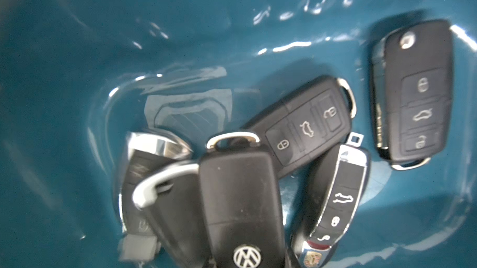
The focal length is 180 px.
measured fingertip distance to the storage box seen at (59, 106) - 4.2 inches
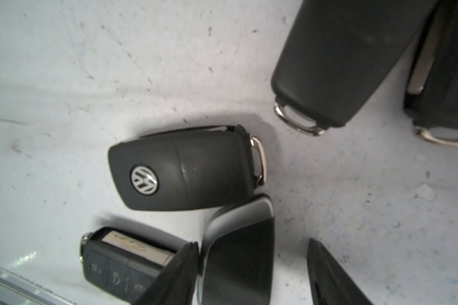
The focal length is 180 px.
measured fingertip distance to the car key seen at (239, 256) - 0.6 inches
